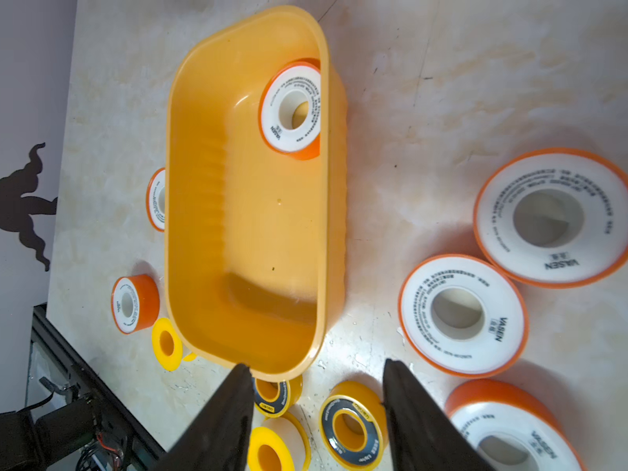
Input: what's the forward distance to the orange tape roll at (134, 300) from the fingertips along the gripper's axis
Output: 20.5cm.
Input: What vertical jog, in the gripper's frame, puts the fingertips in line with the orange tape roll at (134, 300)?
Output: Down by 14.6cm.
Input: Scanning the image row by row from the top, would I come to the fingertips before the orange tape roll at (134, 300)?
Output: No.
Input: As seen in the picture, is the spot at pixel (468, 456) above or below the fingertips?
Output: Below.
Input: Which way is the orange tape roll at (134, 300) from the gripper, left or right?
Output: Left.
